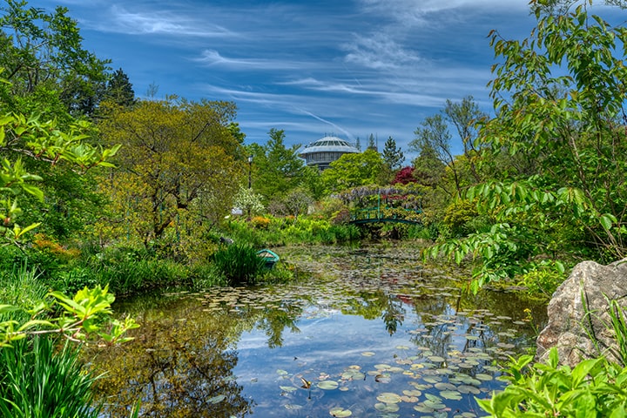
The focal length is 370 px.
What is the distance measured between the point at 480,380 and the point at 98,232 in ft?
25.5

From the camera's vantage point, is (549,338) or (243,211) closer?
(549,338)

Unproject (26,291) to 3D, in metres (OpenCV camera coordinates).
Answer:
(-3.40, 0.97, 4.37)

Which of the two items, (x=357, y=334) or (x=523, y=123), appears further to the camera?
(x=357, y=334)

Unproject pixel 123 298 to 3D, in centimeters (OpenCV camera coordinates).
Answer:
(-353, 166, 686)

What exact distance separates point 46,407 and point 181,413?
1041 millimetres

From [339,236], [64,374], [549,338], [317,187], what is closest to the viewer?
[64,374]

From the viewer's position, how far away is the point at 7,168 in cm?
110

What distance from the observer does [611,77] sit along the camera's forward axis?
277 cm

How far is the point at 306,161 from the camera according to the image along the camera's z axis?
59.1 metres

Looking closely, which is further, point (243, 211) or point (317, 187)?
point (317, 187)

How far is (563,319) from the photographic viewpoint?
2.79 metres

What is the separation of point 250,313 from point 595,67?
5278 millimetres

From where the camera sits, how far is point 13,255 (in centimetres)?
575

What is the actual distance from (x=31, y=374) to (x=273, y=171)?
87.5ft

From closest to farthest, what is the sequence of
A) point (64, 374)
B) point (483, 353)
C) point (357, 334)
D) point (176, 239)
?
point (64, 374)
point (483, 353)
point (357, 334)
point (176, 239)

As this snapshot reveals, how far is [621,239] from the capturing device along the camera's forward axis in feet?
9.55

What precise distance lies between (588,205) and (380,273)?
7.60m

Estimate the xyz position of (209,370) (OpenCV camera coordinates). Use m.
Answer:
(-1.08, 1.68, 3.84)

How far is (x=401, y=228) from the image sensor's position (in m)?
21.9

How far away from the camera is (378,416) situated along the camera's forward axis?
2.88m

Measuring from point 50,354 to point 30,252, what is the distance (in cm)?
440

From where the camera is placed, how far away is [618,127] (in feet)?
11.5
